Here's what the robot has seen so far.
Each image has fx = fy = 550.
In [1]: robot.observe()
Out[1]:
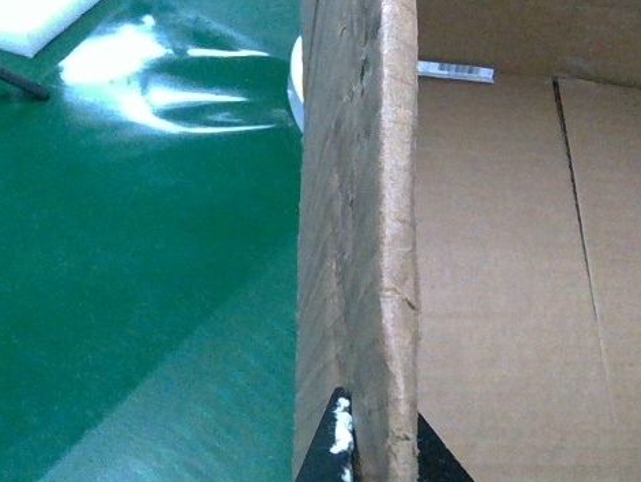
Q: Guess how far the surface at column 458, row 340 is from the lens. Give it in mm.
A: roughly 262mm
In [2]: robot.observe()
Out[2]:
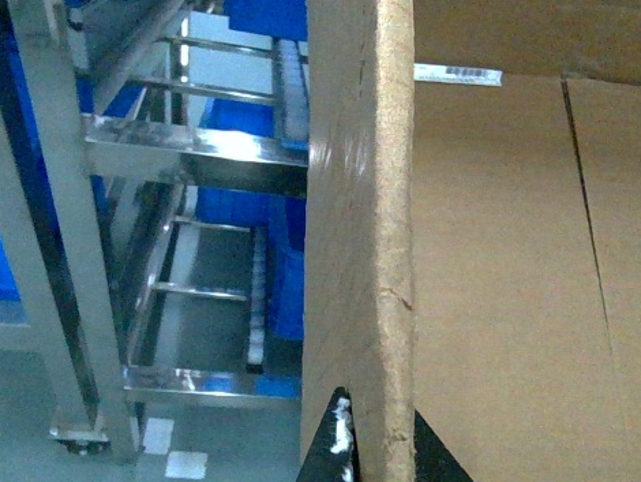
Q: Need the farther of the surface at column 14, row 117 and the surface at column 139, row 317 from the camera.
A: the surface at column 139, row 317
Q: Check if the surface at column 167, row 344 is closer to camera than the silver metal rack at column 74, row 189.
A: no
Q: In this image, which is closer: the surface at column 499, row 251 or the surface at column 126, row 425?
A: the surface at column 499, row 251
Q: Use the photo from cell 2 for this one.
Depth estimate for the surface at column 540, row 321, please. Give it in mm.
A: roughly 274mm
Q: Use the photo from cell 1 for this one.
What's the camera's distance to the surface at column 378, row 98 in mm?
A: roughly 78mm
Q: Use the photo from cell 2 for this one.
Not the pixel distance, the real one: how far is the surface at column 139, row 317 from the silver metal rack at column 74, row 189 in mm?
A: roughly 402mm
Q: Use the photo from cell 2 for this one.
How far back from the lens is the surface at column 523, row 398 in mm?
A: roughly 256mm
